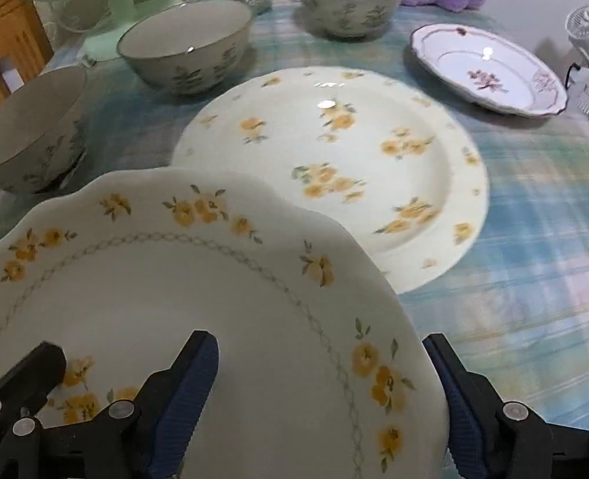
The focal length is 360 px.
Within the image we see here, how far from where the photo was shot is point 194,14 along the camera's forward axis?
300 mm

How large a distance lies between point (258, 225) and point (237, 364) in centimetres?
5.0

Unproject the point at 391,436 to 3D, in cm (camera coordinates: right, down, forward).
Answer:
(2.6, 5.5, 8.6)

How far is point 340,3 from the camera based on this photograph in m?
0.296

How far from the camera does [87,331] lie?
0.130 meters

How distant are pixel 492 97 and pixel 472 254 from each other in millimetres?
194

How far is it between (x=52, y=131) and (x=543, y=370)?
1.153ft

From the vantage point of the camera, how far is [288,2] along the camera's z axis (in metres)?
0.437

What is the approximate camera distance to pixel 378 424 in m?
0.091

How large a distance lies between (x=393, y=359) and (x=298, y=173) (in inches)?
6.74

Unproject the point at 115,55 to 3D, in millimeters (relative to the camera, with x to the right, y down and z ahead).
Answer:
(-233, -235, 376)

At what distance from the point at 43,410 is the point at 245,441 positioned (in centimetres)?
8.9

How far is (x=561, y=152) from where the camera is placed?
26.4 centimetres

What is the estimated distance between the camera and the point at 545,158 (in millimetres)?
258

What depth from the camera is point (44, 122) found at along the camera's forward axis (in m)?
0.255

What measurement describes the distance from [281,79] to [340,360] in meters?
0.228

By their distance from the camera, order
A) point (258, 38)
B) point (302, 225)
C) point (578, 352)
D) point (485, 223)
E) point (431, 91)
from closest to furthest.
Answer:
point (302, 225)
point (578, 352)
point (485, 223)
point (431, 91)
point (258, 38)

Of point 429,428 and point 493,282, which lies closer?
point 429,428

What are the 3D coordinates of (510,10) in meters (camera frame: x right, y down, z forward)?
(0.417, -0.460, 0.507)

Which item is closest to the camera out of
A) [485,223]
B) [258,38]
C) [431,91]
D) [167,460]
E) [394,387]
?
[167,460]

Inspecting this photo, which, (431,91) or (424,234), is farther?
(431,91)

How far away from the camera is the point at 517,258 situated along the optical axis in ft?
0.680

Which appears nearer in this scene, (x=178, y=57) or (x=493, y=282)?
(x=493, y=282)
